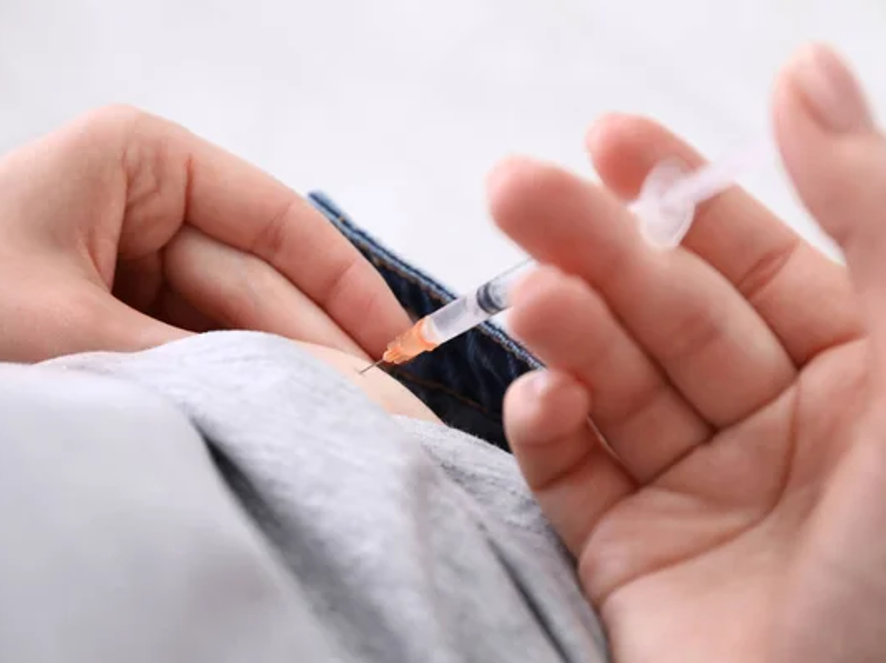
The insulin syringe at <650, 213> is how far from the camera?
A: 35.3 centimeters
B: 69.4 centimeters
A

Would you say the surface at <236, 383> or the surface at <150, 251> is farther from the camera?
A: the surface at <236, 383>
B: the surface at <150, 251>
B

Camera distance of the surface at <122, 545>?
A: 7.4 centimeters
B: 63.1 centimeters
C: 30.9 centimeters
D: 15.1 centimeters
C

What's the length of the vector from the surface at <55, 273> to the insulin syringe at <650, 213>?
A: 5.4 centimeters
B: 16.9 centimeters
C: 9.6 centimeters
B

Next, the distance between the surface at <236, 383> and the surface at <150, 251>.
A: 25.7 centimeters
B: 17.7 centimeters
C: 12.2 centimeters
D: 8.4 centimeters
C

What depth would a depth sensor at the camera report for the surface at <55, 273>?
A: 73.3 centimeters
B: 42.3 centimeters
B

